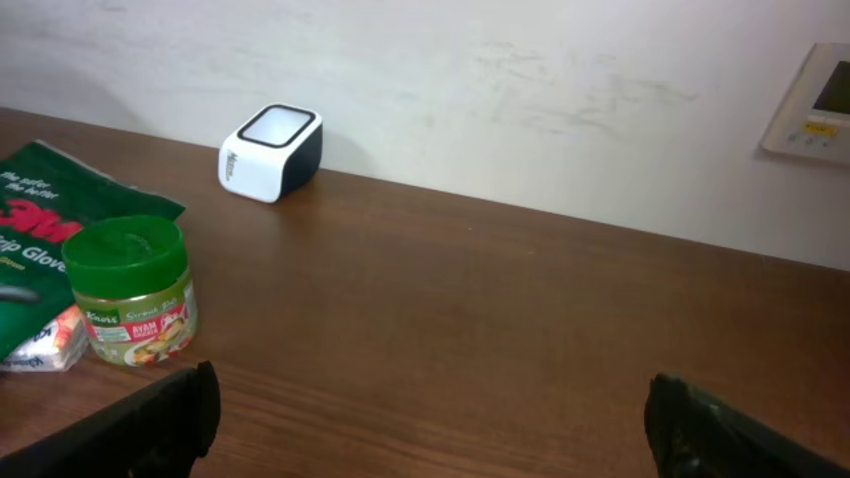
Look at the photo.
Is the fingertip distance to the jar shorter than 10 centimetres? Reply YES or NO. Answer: NO
